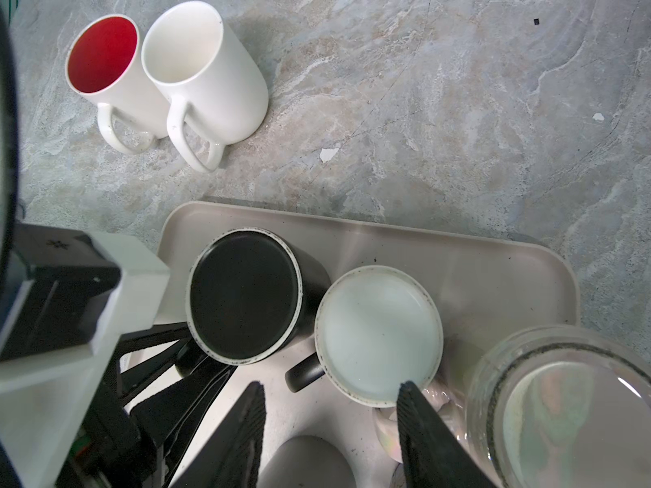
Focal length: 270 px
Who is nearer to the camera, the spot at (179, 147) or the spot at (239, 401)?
The spot at (239, 401)
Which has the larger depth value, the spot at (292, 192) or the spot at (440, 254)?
The spot at (292, 192)
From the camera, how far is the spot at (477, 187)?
0.249 meters
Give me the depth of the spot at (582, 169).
0.234 meters
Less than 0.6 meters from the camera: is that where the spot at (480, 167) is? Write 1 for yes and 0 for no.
1
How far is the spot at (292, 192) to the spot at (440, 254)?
0.155 meters
